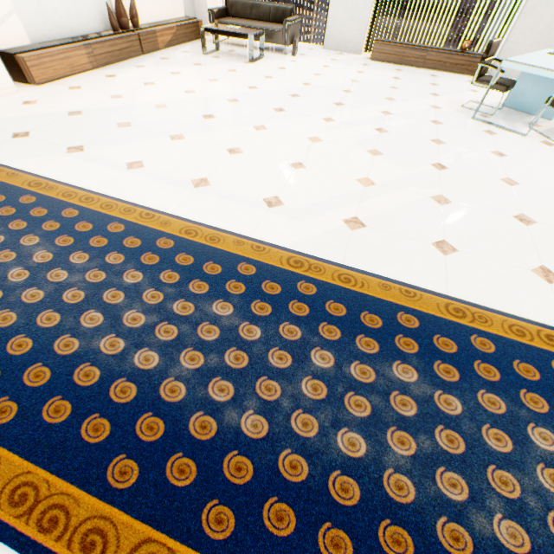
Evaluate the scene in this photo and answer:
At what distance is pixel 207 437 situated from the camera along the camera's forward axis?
1.27 metres

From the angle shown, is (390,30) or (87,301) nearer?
(87,301)

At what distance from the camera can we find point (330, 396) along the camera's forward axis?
142 cm

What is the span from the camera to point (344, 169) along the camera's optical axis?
3.04m

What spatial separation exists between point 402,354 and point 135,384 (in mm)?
1457

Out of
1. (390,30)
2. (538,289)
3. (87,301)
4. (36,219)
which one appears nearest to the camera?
(87,301)

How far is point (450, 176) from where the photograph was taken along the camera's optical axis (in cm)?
309

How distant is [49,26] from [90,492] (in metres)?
6.50

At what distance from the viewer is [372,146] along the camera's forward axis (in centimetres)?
347

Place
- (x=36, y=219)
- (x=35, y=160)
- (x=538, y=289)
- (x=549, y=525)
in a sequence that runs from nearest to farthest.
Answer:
(x=549, y=525) < (x=538, y=289) < (x=36, y=219) < (x=35, y=160)

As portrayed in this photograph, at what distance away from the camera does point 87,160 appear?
111 inches

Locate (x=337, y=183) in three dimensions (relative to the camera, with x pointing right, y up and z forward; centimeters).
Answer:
(62, 96, 284)

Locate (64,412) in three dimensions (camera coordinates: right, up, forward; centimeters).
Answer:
(-100, -63, 130)

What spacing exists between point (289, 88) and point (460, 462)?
5476 millimetres

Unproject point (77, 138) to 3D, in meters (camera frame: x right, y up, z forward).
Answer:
(-2.24, 1.55, 3.11)

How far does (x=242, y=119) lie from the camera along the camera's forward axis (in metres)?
3.79

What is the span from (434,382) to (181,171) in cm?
276

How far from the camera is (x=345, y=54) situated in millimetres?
6996

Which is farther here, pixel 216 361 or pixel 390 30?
pixel 390 30

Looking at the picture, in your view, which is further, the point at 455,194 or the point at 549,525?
the point at 455,194

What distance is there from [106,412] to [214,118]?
12.2ft

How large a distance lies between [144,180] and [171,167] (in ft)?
1.08

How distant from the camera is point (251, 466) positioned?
121 centimetres
